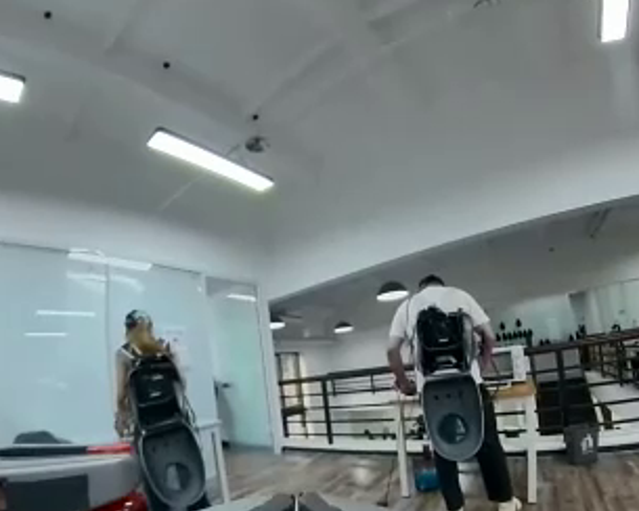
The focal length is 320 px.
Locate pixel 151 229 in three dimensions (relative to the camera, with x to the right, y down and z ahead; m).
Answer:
(-1.782, -0.347, 3.206)

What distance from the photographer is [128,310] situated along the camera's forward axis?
8.818 feet

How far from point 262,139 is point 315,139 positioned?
1.390 metres

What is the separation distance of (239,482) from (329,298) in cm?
377.3

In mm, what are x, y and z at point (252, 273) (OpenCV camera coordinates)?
(-890, 220, 4185)

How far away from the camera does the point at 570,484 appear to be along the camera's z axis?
56.82 inches

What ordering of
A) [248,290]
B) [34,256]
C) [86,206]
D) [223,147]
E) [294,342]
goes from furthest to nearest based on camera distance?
[294,342] > [248,290] > [223,147] > [86,206] > [34,256]

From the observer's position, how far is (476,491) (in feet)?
5.564

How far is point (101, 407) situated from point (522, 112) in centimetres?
477.0

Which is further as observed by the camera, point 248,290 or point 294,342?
point 294,342

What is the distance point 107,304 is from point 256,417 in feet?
7.491

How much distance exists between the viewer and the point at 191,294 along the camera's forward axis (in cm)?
333.7

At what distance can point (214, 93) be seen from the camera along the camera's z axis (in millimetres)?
2933

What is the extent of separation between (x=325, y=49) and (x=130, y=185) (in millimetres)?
2327

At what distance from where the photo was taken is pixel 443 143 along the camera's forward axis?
3.287 metres

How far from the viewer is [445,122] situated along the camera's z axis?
10.830 feet

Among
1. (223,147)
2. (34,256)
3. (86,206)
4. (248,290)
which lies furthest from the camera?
(248,290)

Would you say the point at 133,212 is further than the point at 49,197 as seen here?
Yes

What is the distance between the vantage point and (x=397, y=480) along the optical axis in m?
2.132

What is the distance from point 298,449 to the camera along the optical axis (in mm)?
3547

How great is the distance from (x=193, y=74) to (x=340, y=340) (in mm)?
4828

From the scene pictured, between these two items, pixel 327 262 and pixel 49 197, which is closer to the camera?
pixel 49 197

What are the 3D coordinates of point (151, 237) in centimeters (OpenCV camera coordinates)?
(-176.6, -25.4, 316.8)
